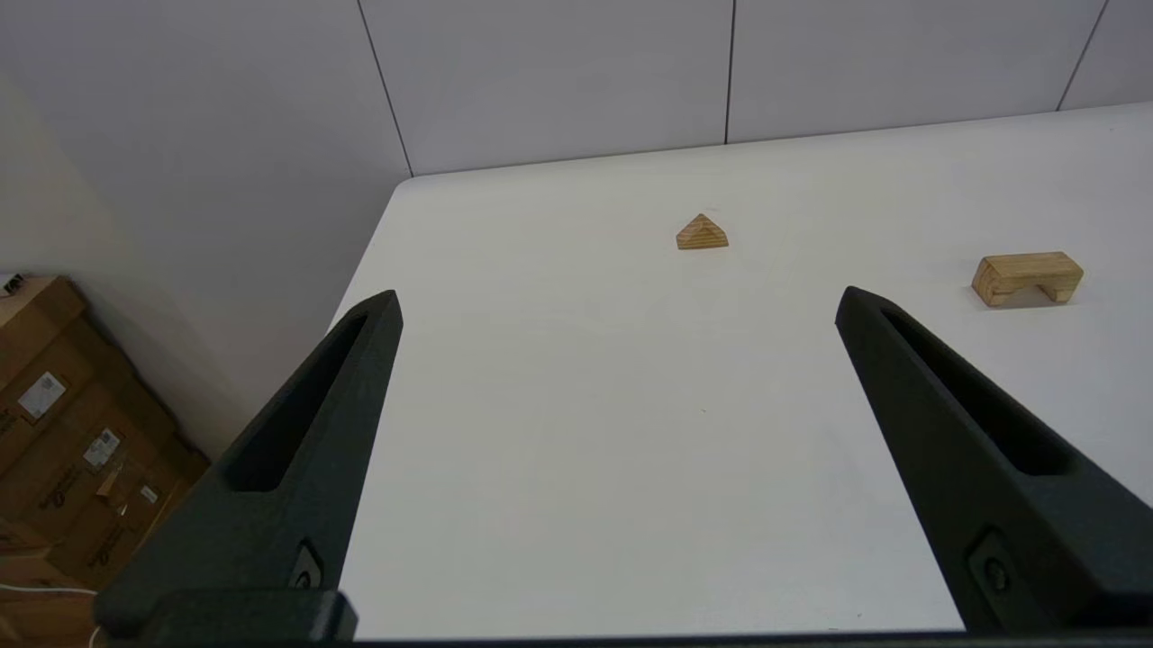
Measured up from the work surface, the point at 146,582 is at 26.0 centimetres.
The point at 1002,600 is 23.7 centimetres above the work surface.
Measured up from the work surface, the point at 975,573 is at 23.4 centimetres.
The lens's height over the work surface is 31.7 centimetres.
